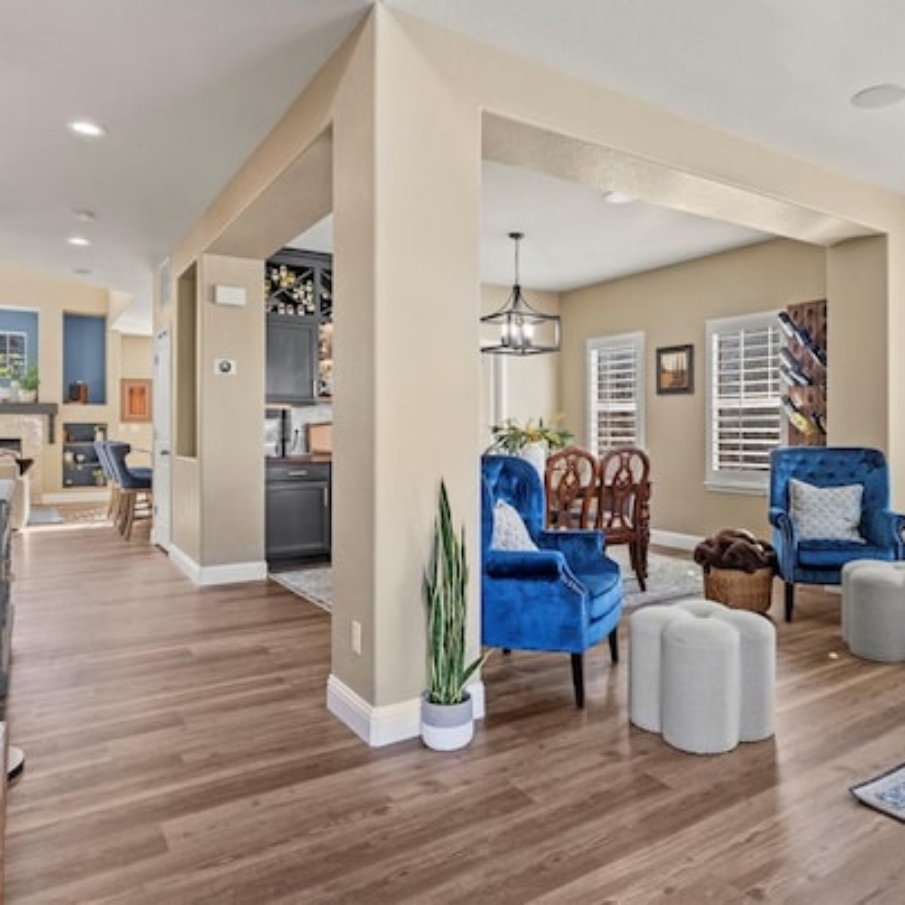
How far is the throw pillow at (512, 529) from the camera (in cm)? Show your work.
Edge pixels: (504, 501), (504, 551)
Actual size ≈ 22.8 cm
Size in pixels = 551 − 501 = 50 px
Focal length ≈ 750 px
Distance = focal length × actual size / size in pixels = 750 × 22.8 / 50 = 342.0 cm
